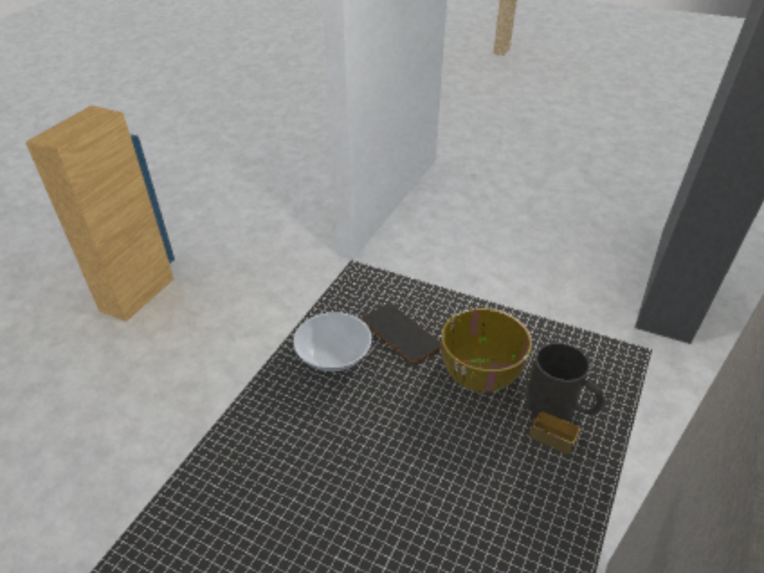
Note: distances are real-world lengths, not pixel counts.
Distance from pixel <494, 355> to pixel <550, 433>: 7 in
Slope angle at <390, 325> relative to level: 0°
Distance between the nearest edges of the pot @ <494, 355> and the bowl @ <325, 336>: 5 in
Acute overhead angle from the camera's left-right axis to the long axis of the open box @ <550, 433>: 31°
